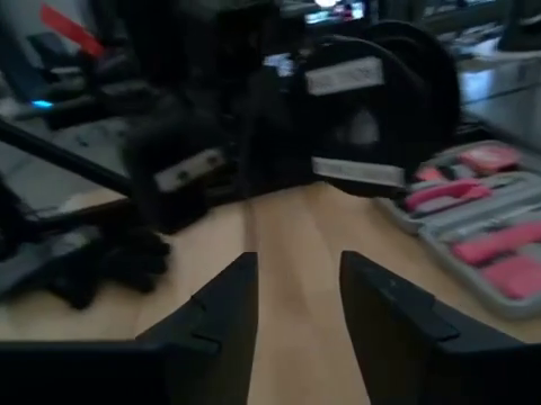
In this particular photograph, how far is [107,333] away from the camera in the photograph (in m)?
0.376

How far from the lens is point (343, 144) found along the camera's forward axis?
16.3cm

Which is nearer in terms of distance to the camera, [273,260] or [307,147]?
[307,147]

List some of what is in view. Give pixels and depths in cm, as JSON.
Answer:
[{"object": "spool", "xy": [374, 107], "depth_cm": 14.6}]

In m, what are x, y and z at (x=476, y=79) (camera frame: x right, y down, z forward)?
(1.685, -1.012, 3.015)

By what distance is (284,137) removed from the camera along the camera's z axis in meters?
0.201

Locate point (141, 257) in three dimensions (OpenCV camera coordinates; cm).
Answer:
(-15.9, 6.7, 44.9)

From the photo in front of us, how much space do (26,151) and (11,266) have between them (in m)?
0.152

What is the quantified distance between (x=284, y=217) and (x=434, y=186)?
7.57 inches

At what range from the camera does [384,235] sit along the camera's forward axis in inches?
16.72

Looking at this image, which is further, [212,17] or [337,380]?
[337,380]

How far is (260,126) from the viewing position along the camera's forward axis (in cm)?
20.6

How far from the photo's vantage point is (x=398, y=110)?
0.461ft

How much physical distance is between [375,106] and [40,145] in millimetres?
483

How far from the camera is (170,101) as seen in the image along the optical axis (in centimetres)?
26.5

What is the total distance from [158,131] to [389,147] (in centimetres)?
11.1

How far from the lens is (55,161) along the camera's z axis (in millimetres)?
488

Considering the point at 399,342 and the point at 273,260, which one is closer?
the point at 399,342
